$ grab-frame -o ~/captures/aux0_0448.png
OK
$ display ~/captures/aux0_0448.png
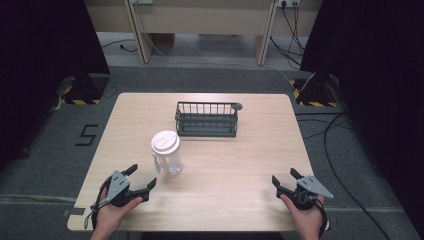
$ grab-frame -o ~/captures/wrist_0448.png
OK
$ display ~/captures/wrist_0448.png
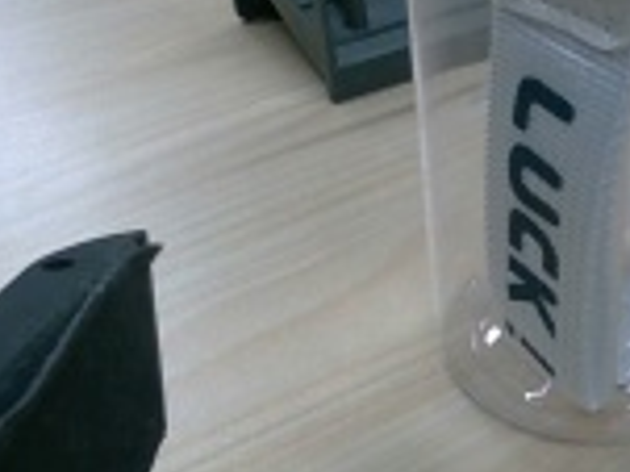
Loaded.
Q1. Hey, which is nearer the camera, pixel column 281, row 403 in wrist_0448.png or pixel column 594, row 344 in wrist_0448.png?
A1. pixel column 594, row 344 in wrist_0448.png

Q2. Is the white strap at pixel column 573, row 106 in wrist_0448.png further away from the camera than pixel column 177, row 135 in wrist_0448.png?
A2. no

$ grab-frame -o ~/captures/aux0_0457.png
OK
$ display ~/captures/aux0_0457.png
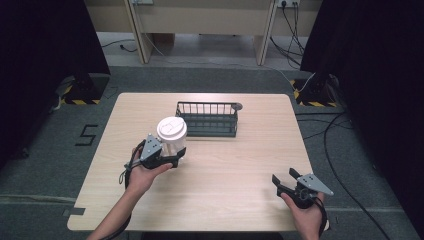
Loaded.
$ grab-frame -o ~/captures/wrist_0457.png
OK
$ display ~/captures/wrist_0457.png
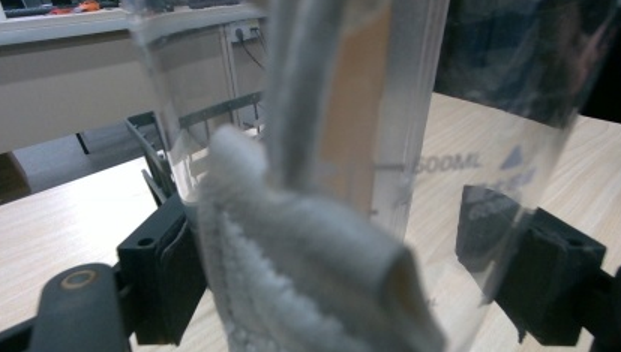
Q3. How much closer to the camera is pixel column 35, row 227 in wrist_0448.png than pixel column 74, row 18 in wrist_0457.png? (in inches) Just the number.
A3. 36.2

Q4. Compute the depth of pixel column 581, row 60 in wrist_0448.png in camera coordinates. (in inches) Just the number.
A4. 4.4

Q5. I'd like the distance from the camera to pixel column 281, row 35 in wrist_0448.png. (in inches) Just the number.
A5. 14.7

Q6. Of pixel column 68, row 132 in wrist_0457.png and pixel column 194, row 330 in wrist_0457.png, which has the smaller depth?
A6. pixel column 194, row 330 in wrist_0457.png

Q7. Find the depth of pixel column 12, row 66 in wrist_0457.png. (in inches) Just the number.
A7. 45.6

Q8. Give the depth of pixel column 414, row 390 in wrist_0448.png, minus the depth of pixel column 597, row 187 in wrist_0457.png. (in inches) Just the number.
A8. -3.9

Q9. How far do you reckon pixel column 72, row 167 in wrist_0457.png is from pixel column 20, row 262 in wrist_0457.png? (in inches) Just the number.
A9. 74.2

